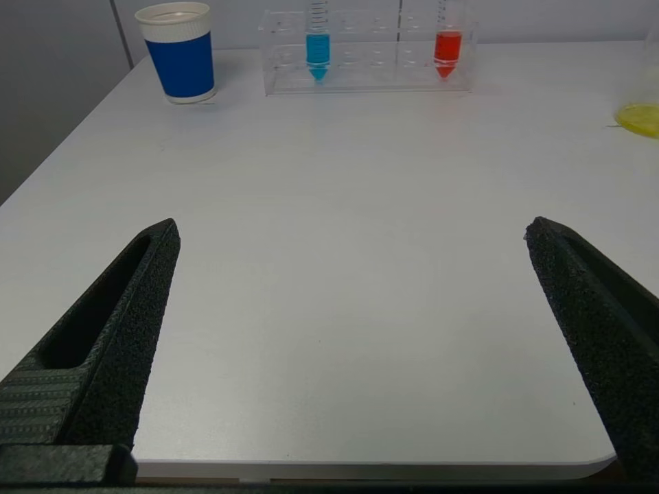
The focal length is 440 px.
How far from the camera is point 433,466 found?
0.208m

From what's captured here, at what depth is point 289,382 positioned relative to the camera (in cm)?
24.2

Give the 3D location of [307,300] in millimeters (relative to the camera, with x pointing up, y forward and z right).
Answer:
(-34, 285, -14)

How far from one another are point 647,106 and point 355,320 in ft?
1.258

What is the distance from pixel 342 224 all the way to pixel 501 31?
487 millimetres

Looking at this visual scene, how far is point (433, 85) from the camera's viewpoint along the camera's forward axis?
1.721 feet

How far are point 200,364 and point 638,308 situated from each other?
220mm

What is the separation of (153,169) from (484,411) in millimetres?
341

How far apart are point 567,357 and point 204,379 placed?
20.1 centimetres

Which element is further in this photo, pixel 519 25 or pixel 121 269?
pixel 519 25

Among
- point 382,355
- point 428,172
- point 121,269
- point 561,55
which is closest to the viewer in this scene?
point 121,269

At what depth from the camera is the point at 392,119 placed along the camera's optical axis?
0.470m

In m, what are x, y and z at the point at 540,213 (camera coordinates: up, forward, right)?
(0.026, 0.345, 0.163)

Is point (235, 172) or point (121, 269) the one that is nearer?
point (121, 269)

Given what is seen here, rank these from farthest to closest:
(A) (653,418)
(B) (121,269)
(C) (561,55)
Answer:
(C) (561,55) > (B) (121,269) > (A) (653,418)

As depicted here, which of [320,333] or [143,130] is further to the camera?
[143,130]

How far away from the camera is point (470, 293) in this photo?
0.936 feet

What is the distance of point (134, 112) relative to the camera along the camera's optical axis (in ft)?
1.647

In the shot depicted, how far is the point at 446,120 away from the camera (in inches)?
18.29

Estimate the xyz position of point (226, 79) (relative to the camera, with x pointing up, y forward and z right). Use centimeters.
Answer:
(21.8, 57.0, -13.3)

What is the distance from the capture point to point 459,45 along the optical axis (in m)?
0.492

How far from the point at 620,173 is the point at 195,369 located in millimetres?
377

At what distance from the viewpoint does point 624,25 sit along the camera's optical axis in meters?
0.639
